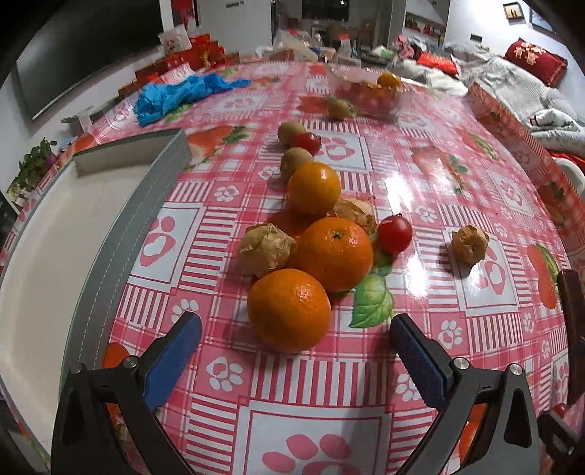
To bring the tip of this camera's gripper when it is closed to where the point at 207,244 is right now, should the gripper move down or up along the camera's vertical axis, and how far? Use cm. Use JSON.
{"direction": "up", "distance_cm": 3.8}

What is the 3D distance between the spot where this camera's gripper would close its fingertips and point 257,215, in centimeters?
6.8

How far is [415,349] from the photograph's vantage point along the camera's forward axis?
7.9 centimetres

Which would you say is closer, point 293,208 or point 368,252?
point 368,252

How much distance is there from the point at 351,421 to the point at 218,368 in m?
0.073

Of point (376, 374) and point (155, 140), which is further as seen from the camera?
point (155, 140)

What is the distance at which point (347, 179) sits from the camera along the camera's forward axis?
0.574 ft

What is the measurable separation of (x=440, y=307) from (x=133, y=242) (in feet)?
0.679

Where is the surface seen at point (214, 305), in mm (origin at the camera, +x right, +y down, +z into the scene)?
(-45, 31, 119)

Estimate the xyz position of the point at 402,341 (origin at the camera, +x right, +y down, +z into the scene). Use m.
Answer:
(0.051, 0.043, 0.092)

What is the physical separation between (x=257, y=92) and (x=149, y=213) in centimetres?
28.0

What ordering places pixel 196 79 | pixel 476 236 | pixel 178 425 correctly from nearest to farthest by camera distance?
pixel 178 425, pixel 476 236, pixel 196 79

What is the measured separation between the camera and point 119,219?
10.9cm

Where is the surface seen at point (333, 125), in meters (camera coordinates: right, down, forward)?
(0.045, -0.144, 0.229)

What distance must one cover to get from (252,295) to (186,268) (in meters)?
0.062

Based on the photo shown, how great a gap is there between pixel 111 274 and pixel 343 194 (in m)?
0.172

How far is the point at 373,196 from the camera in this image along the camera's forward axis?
0.541 feet

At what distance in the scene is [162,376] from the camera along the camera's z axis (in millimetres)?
66

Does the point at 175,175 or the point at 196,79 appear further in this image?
the point at 196,79

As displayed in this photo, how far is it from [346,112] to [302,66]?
337mm

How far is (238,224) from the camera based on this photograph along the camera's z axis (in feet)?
0.488

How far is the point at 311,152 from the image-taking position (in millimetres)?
180

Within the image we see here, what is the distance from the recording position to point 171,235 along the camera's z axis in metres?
0.145

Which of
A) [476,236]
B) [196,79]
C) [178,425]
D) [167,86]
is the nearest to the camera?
[178,425]

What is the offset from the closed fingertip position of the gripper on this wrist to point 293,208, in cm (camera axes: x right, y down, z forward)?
(-0.1, -6.4, 2.6)

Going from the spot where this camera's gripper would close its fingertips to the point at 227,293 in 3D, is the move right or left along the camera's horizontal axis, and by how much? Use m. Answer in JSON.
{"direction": "left", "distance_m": 0.038}

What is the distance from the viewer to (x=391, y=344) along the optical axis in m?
0.106
